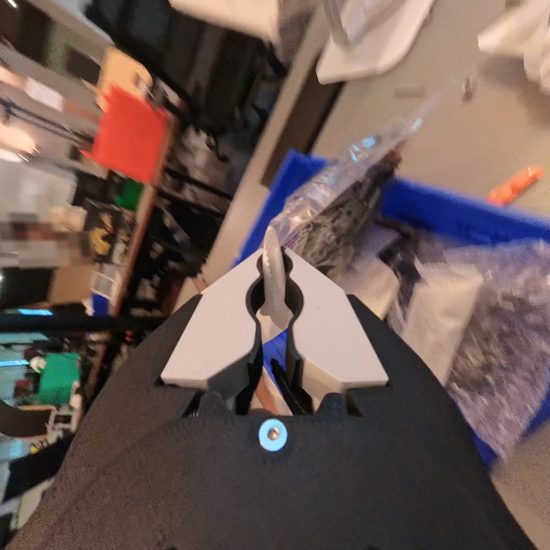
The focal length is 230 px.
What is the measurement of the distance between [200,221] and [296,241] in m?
2.01

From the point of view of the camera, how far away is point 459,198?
14.7cm

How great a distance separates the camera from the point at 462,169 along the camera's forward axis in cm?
23.4

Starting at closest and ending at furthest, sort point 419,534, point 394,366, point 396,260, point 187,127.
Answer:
point 419,534 → point 394,366 → point 396,260 → point 187,127

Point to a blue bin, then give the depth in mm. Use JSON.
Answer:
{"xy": [446, 208], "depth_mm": 166}

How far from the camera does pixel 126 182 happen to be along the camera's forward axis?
1.49 metres

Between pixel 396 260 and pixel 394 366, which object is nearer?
pixel 394 366

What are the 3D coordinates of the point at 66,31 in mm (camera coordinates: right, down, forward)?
(-3945, -4601, 4368)

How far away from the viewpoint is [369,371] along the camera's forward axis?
2.59 inches

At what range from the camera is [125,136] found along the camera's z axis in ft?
4.03

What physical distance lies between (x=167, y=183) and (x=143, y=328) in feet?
10.80

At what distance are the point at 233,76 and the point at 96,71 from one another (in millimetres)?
3339

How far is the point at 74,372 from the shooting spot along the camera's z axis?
2165 mm

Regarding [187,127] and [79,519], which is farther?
[187,127]

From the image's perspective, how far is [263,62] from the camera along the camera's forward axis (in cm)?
113.5

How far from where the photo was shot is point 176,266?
100.65 inches

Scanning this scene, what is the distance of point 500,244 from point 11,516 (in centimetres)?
749.5

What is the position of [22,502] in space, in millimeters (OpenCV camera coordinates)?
(-5117, 4605, 4681)
